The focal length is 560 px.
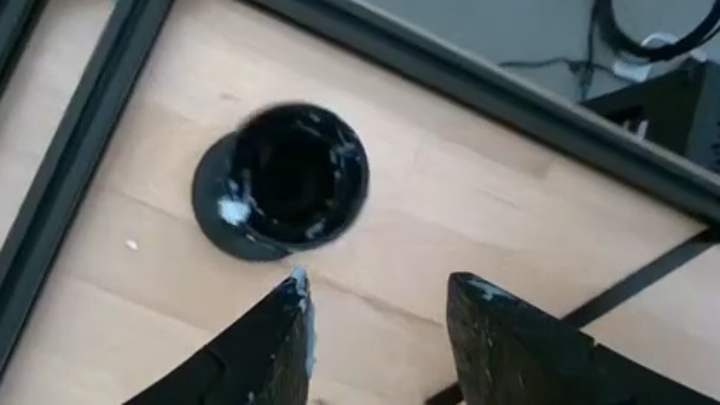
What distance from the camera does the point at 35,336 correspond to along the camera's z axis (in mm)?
260

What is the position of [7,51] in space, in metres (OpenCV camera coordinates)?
(-0.163, -0.070, 0.246)

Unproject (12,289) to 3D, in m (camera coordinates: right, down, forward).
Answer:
(-0.159, 0.040, 0.245)

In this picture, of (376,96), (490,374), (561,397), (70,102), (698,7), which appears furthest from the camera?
(698,7)

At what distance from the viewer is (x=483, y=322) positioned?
8.8cm

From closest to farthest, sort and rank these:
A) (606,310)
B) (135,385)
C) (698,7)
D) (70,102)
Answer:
1. (70,102)
2. (135,385)
3. (606,310)
4. (698,7)

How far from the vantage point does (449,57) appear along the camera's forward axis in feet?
0.958

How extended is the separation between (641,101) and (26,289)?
0.828m

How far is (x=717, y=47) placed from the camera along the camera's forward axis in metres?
1.308

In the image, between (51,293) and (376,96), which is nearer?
(51,293)

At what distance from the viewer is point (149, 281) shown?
274 millimetres

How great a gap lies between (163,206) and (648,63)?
4.055 feet

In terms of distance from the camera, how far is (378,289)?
301 mm

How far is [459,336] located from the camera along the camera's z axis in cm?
10.1

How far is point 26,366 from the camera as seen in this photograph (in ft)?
0.851

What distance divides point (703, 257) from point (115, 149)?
33.8 centimetres

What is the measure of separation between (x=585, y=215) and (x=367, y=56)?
154 millimetres

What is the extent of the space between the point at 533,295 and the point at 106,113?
244 millimetres

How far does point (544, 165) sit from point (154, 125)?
0.699ft

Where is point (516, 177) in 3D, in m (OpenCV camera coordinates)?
(0.087, -0.014, 0.319)

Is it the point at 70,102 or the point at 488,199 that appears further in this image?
the point at 488,199

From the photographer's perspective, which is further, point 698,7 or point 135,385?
point 698,7

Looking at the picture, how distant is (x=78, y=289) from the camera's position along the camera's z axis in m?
0.266
